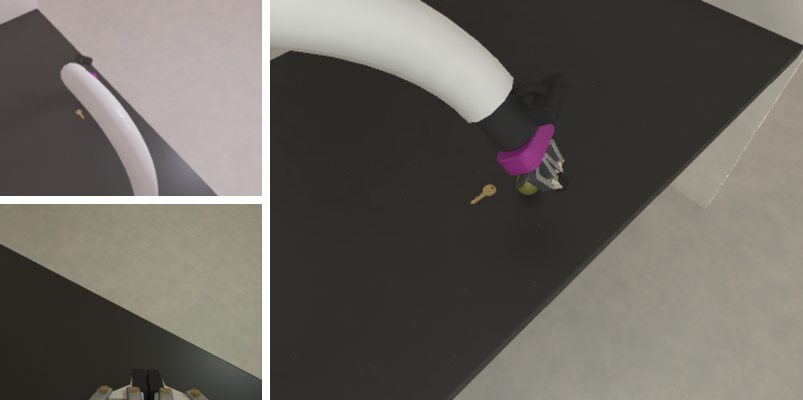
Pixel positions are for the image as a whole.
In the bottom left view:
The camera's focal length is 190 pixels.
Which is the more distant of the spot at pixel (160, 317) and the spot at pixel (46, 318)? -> the spot at pixel (160, 317)
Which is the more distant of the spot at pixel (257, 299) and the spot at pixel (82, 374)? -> the spot at pixel (257, 299)
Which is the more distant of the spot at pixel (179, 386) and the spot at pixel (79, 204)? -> the spot at pixel (79, 204)
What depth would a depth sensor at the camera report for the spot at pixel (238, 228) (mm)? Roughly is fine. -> 1386 millimetres
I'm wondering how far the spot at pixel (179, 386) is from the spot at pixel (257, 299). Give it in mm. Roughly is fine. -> 1103 millimetres
